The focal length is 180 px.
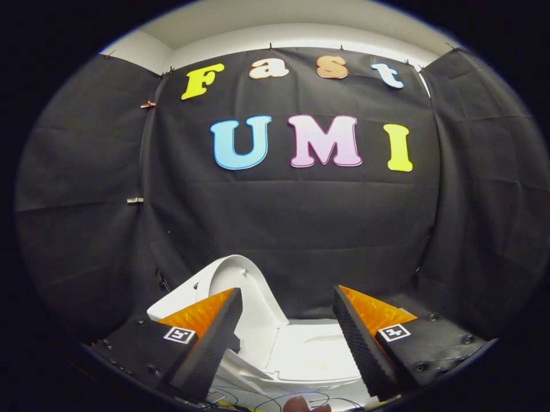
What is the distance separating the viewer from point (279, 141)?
0.851 metres

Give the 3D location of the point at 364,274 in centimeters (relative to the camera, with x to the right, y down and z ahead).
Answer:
(51.1, 45.8, 91.1)

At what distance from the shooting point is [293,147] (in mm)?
849

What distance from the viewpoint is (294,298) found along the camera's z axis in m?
1.005

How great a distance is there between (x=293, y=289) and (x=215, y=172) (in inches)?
34.49

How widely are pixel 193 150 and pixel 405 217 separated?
1.228 meters

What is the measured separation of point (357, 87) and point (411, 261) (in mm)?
1242

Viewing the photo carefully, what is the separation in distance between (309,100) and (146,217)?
1173mm

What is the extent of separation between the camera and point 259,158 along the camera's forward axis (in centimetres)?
87.0

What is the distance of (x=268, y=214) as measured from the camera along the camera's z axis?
91.0 cm

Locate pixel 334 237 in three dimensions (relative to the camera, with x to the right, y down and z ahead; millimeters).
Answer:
(299, 182, 890)

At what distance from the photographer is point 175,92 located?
0.840 m

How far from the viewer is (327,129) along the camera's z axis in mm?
817

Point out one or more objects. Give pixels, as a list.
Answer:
- white toilet lid (255,286)

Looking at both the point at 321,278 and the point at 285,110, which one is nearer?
the point at 285,110

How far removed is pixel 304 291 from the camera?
98.1 cm

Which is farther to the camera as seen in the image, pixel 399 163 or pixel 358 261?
pixel 358 261

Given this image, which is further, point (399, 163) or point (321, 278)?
point (321, 278)
